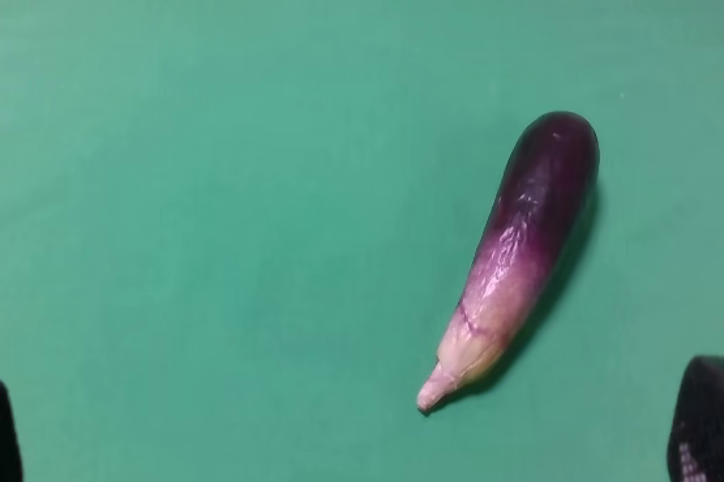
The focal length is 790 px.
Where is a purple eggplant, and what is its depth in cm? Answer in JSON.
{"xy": [518, 252], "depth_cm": 35.7}
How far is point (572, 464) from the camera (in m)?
0.343
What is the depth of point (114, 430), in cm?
33.9
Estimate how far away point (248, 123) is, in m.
0.427
